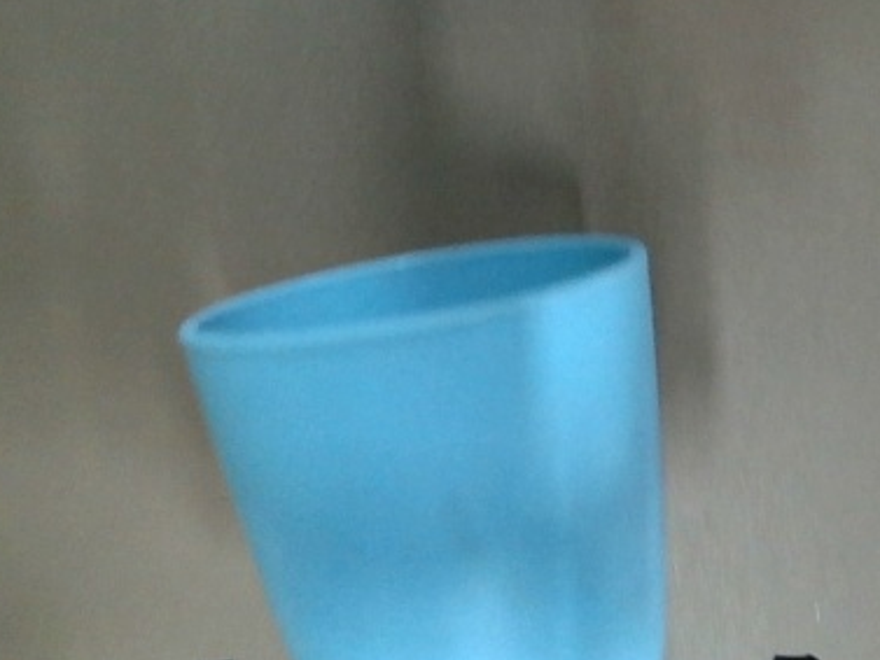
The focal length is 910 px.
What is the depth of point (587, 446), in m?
0.151
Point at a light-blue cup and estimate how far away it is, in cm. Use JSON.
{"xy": [435, 425], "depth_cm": 13.9}
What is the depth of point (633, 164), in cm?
19.5
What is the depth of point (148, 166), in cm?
18.5
